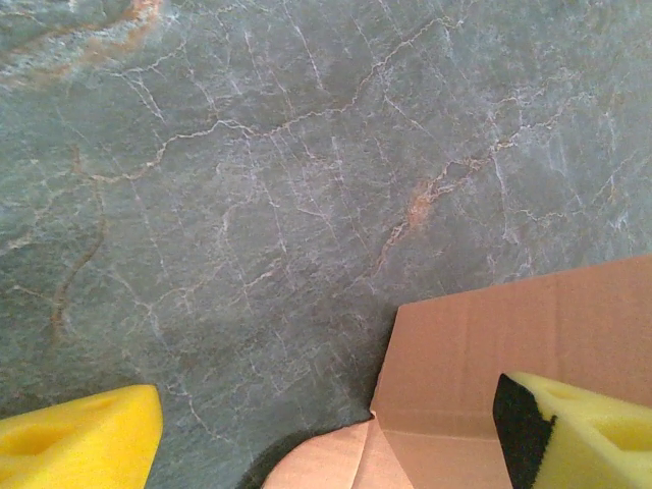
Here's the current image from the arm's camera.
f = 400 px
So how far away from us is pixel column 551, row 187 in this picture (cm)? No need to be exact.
22 cm.

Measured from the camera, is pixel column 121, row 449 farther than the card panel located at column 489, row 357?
No.

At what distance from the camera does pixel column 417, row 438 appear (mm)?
121 mm.

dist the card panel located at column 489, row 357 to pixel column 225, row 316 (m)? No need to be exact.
0.07 m.

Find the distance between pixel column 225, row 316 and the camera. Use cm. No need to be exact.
11 cm.

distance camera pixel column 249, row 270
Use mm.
118 mm.

